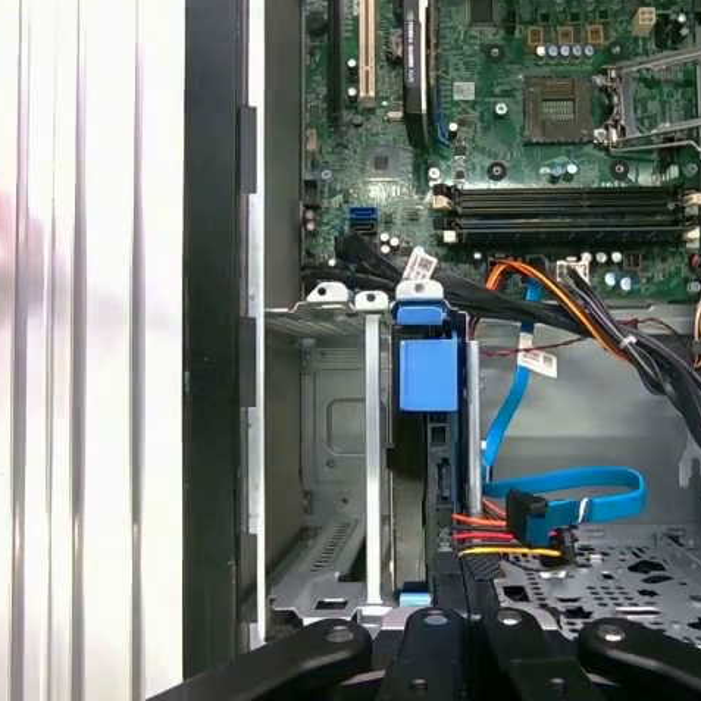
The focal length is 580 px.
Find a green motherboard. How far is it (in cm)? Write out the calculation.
Location: (513, 62)
Endpoints: (304, 149), (694, 149)
Size in pixels = 694 - 304 = 390 px
True size ≈ 23.7 cm
Distance = focal length × true size / size in pixels = 580 × 23.7 / 390 = 35.2 cm
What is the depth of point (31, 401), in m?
0.378
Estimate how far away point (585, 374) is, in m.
0.370
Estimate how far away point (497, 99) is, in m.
0.358
